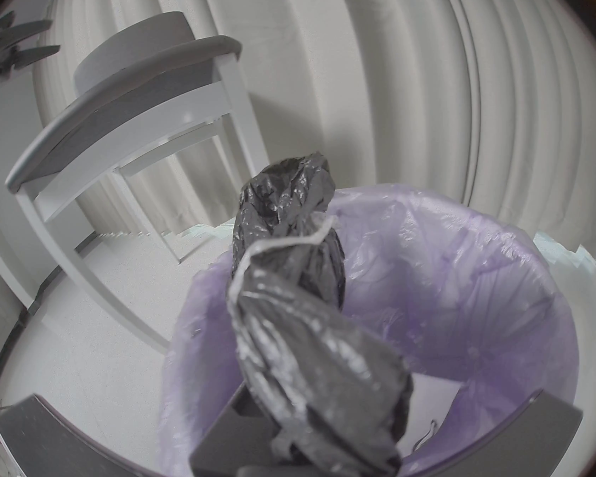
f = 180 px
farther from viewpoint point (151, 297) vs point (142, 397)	point (151, 297)
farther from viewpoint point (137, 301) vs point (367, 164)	point (137, 301)
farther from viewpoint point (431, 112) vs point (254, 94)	point (254, 94)
